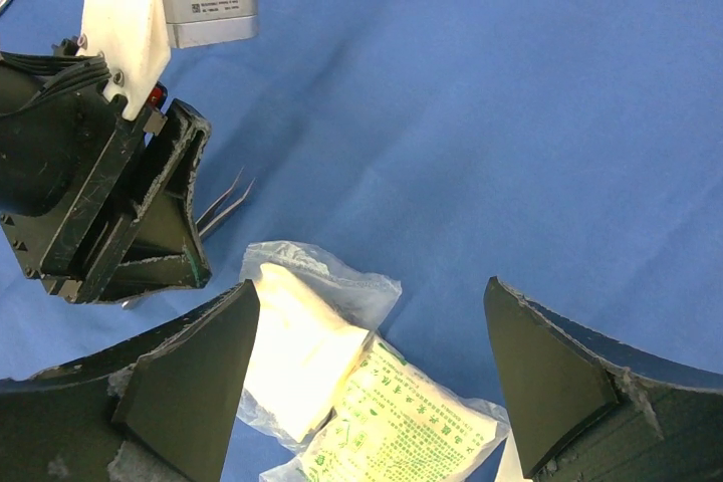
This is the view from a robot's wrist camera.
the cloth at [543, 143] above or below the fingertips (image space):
above
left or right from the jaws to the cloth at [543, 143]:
right
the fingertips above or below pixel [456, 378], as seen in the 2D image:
above
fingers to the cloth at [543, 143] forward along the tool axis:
5 in
